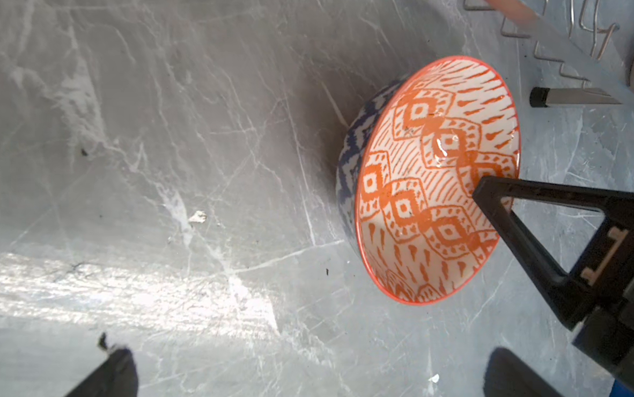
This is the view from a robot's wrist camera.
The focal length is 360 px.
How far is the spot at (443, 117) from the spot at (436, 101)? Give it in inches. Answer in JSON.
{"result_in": 0.5}
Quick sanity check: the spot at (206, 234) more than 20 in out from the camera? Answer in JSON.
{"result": false}
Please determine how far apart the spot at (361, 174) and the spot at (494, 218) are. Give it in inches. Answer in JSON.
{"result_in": 4.1}
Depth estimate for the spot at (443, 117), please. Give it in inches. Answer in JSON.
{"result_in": 8.2}
